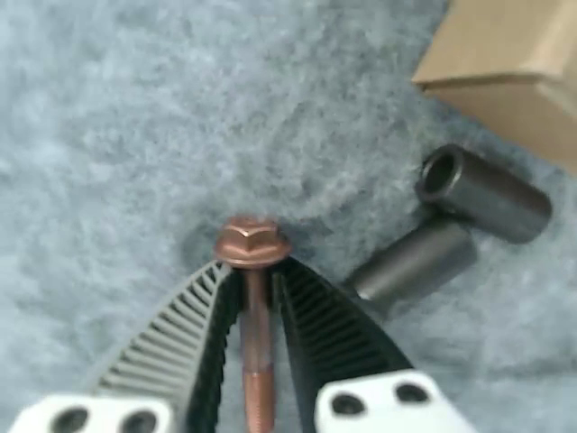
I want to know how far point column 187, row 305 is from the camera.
Estimated at 4.0 in.
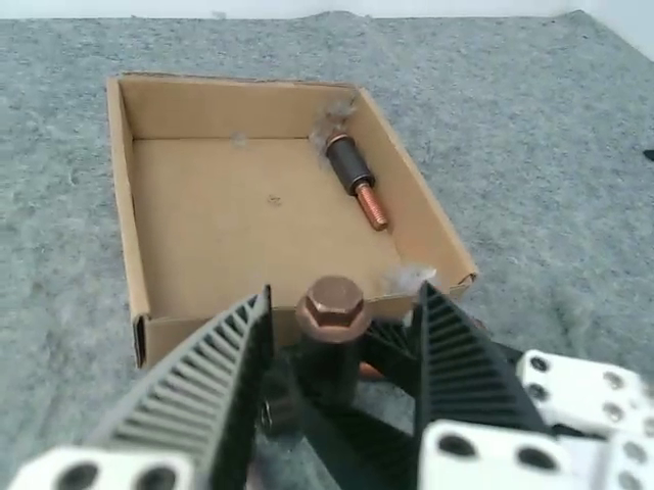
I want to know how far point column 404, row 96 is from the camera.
Estimated at 15.4 in.
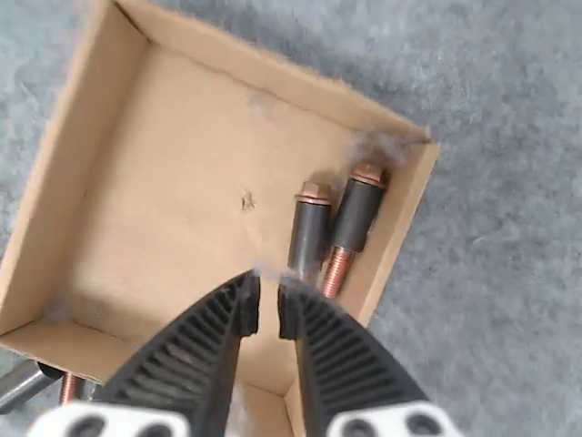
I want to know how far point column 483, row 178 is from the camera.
Estimated at 8.4 in.
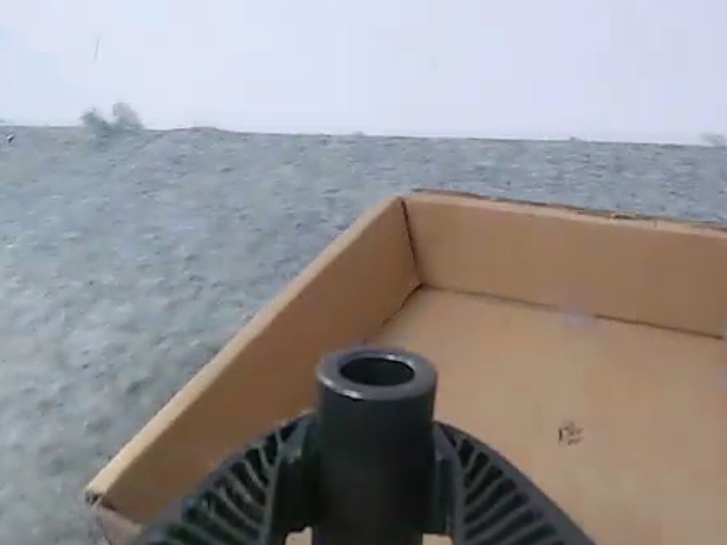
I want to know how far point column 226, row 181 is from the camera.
Estimated at 15.7 in.
